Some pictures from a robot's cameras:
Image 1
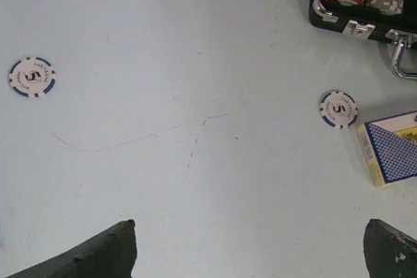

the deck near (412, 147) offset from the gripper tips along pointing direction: 197mm
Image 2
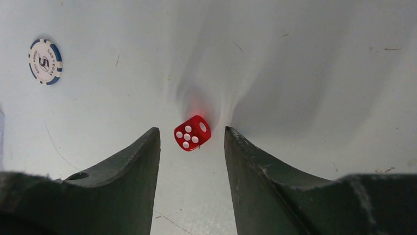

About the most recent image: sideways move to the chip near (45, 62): left: 127mm
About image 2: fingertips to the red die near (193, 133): 6mm
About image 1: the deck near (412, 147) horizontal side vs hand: right
